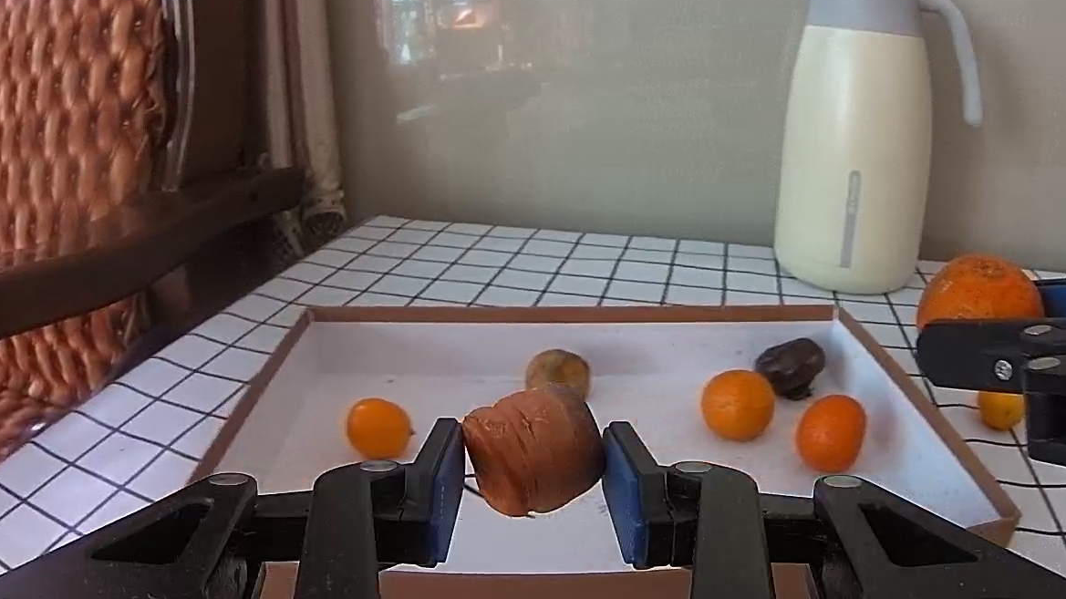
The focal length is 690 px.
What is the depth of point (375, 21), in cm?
72.7
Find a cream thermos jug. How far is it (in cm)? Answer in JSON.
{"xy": [856, 127], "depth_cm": 48.8}
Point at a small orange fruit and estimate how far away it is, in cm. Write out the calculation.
Position in the image: (735, 398)
Edges: (738, 369), (738, 440)
Span in pixels = 440 - 369 = 71 px
Physical span ~ 3.8 cm
Distance from the camera = focal length * physical span / span in pixels = 690 * 3.8 / 71 = 36.9 cm
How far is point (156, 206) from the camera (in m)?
0.56
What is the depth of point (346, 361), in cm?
41.5
